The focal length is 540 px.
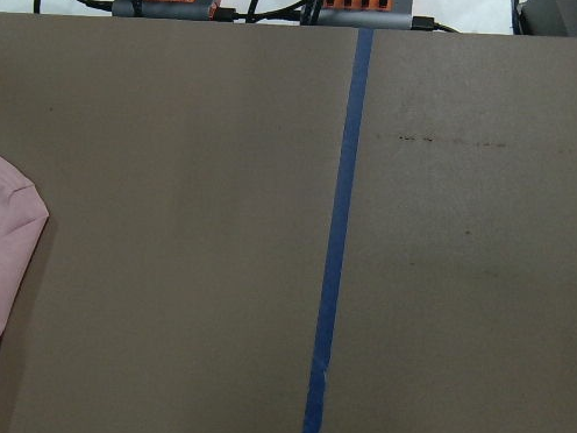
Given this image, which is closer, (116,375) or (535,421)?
(535,421)

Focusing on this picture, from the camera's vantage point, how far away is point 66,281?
1.137ft

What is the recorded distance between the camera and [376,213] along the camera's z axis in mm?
332

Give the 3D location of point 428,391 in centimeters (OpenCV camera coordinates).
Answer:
(7.7, 9.7, 30.3)

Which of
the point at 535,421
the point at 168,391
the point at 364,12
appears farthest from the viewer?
the point at 364,12

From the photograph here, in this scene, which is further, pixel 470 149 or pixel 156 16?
pixel 156 16

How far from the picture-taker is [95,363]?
0.330m

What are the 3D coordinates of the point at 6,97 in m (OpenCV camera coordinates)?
(-0.207, -0.087, 0.387)

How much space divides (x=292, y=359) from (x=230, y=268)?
66mm

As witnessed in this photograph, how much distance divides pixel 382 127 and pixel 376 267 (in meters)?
0.091

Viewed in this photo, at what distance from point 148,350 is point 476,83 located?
0.265 m

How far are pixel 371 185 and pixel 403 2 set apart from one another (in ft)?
0.650

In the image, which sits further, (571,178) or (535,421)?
(571,178)

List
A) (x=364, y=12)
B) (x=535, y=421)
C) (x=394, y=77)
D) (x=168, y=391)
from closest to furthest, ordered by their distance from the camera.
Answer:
(x=535, y=421) → (x=168, y=391) → (x=394, y=77) → (x=364, y=12)

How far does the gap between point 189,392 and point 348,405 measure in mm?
93

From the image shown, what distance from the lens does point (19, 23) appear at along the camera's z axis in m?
0.403

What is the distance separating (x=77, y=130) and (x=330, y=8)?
0.231 metres

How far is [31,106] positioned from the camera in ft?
1.256

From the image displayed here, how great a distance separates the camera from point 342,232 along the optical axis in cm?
33.2

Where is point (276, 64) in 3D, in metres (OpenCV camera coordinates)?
(-0.008, -0.105, 0.367)

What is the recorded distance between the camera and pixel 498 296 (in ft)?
1.020

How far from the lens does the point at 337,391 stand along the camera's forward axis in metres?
0.308

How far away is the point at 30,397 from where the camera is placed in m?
0.330
